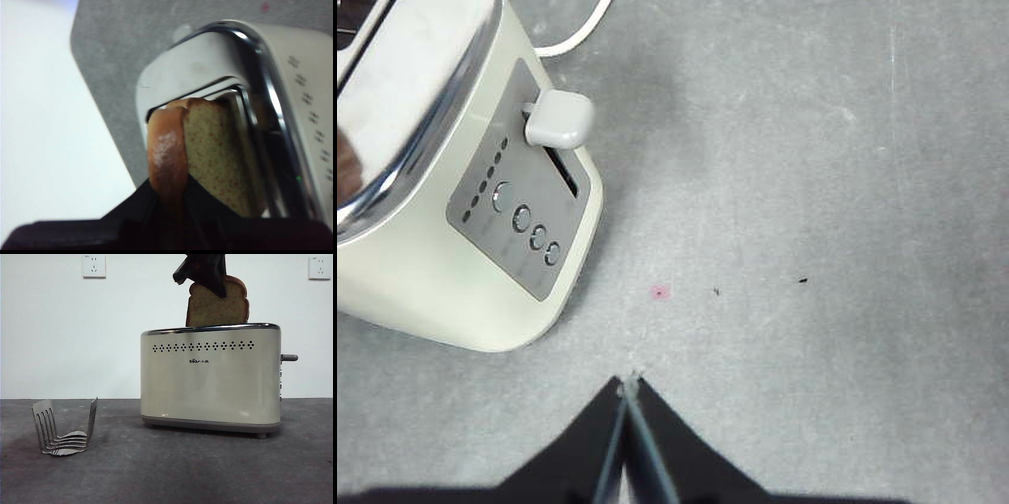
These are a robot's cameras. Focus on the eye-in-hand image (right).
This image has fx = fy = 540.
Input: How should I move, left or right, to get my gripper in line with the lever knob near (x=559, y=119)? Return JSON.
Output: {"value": "left"}
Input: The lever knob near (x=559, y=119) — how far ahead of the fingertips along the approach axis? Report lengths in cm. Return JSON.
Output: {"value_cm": 13.7}
